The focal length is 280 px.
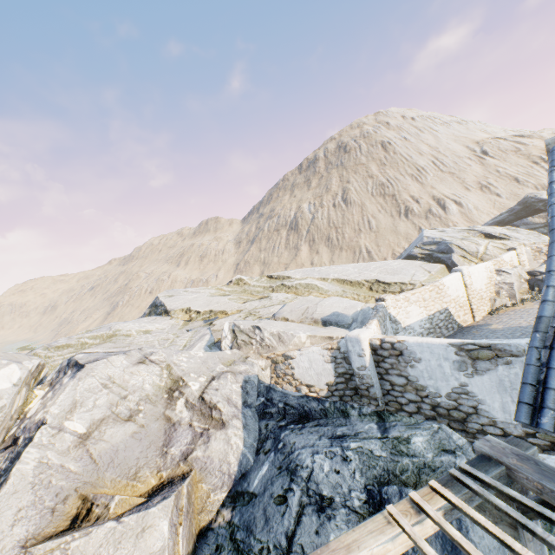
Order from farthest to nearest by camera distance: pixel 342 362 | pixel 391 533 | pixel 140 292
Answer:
pixel 140 292 > pixel 342 362 > pixel 391 533

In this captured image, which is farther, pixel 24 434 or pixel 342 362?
pixel 342 362

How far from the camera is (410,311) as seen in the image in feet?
46.5

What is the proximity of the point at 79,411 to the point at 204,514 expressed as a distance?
3618 millimetres

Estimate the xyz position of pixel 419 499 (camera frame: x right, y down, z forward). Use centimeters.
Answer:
(140, 219, 275)

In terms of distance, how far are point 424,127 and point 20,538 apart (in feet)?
311

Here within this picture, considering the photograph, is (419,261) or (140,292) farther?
(140,292)

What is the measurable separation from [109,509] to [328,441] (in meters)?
4.32

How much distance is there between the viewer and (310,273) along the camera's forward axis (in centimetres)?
2062

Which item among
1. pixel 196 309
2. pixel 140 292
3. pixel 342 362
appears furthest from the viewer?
pixel 140 292

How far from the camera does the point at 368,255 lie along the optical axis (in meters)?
49.7

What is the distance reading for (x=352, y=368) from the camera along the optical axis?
341 inches

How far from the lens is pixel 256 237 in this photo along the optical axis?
79.1 meters

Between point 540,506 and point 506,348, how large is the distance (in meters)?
4.34

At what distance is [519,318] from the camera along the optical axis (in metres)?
14.8

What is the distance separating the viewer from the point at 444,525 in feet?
8.01

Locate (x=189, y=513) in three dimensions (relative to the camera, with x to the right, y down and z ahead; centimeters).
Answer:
(-170, 455, 535)

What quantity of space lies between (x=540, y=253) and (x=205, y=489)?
2410cm

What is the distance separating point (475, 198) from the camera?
50219mm

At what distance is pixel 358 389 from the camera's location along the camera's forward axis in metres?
8.66

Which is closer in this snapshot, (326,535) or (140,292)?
(326,535)

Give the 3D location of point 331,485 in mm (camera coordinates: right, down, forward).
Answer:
(1034, 3961, 5293)

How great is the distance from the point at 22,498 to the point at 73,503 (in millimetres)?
827
